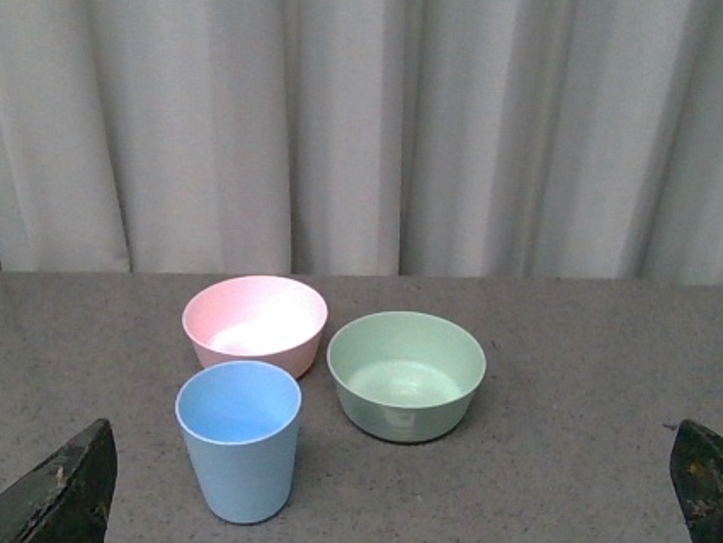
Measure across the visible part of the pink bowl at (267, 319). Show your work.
Real size ≈ 11.6 cm
Edges: (182, 316), (320, 329)
Size in pixels = √((320 - 182)² + (329 - 316)²) = 139 px
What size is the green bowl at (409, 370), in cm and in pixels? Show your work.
Real size ≈ 11.2 cm
Edges: (334, 377), (482, 377)
Size in pixels = 482 - 334 = 148 px
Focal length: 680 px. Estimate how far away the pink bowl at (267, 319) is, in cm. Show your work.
Depth = focal length × real size / size in pixels = 680 × 11.6 / 139 = 56.7 cm
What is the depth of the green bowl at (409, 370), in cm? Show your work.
Depth = focal length × real size / size in pixels = 680 × 11.2 / 148 = 51.5 cm
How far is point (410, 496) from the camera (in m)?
0.452
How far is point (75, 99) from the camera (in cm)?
61.3
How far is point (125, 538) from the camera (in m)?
0.422
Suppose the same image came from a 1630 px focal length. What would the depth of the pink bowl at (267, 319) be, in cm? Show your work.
Depth = focal length × real size / size in pixels = 1630 × 11.6 / 139 = 136.0 cm
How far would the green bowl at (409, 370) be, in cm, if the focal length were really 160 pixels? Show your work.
Depth = focal length × real size / size in pixels = 160 × 11.2 / 148 = 12.1 cm
